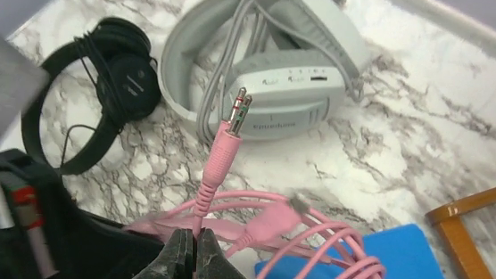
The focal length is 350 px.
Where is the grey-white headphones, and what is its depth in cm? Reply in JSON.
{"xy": [296, 83], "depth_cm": 28.7}
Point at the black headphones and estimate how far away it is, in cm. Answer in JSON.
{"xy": [116, 47], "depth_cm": 37.4}
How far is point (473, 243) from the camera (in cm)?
29.7
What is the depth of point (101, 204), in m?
0.39
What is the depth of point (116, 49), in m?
0.37
